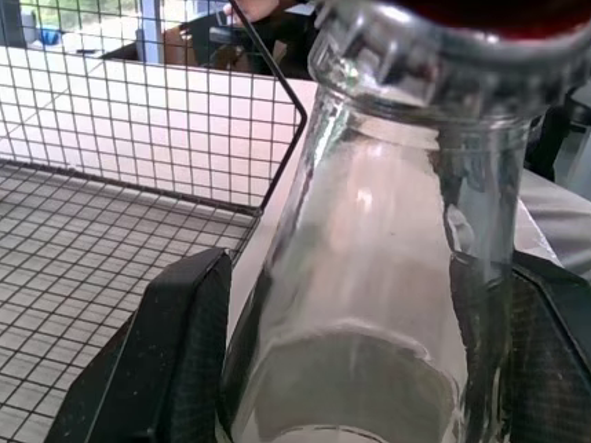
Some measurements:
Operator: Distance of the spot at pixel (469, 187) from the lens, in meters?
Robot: about 0.072 metres
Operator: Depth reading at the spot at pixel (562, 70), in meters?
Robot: about 0.061 metres
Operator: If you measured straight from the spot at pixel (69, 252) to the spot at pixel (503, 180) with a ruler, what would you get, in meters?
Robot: about 0.279 metres
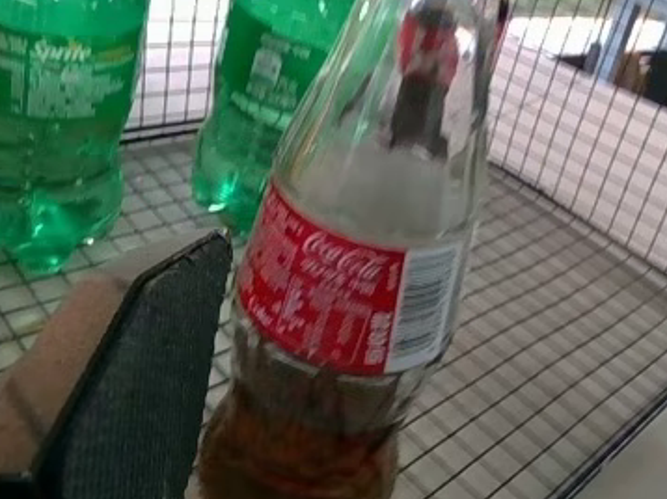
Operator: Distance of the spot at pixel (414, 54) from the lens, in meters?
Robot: about 0.151 metres
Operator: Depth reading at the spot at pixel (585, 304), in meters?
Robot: about 0.347 metres
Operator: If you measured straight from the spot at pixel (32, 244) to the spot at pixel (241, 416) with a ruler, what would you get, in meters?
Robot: about 0.119 metres
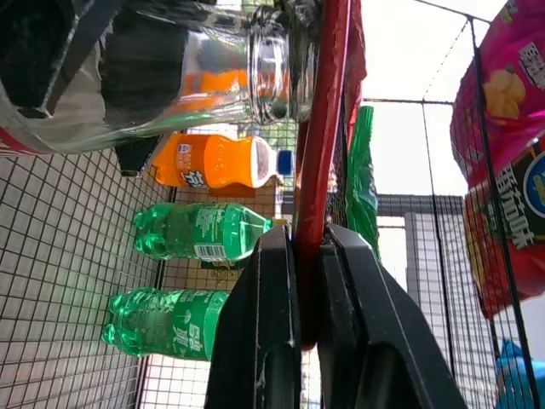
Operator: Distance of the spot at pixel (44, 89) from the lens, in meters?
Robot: about 0.076 metres
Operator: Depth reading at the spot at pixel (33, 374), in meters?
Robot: about 0.222 metres
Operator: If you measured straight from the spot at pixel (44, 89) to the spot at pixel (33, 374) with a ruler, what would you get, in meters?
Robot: about 0.228 metres
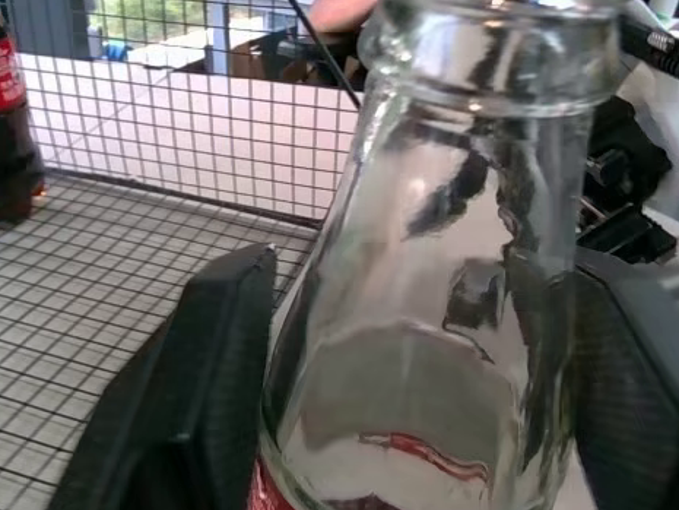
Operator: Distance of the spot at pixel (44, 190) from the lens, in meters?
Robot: about 0.375 metres
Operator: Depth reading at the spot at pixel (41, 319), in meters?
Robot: about 0.273 metres
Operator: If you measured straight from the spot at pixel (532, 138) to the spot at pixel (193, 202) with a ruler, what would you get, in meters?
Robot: about 0.326 metres
